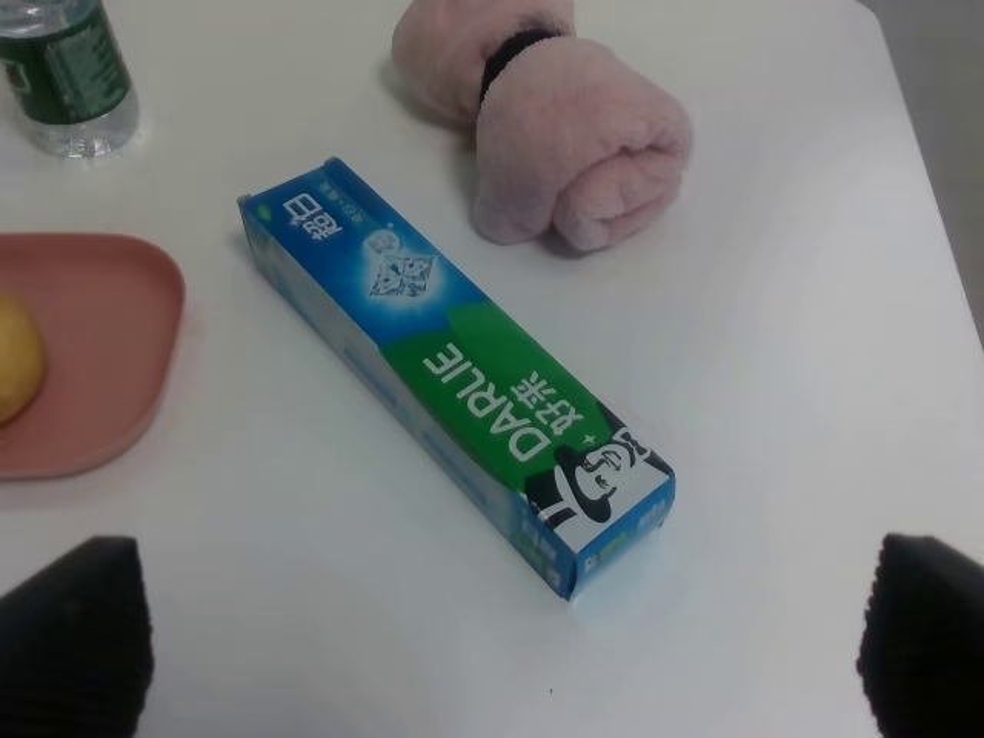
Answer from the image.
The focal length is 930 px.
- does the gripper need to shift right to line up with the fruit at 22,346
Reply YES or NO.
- NO.
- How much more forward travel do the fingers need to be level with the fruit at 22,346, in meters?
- 0.286 meters.
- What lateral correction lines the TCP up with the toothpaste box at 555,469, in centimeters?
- Right: 2.9 centimeters.
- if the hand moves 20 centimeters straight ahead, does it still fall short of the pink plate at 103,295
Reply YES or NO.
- YES.
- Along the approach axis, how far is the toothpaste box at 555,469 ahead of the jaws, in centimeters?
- 22.7 centimeters.
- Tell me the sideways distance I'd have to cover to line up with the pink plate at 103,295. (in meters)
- Left: 0.183 meters.
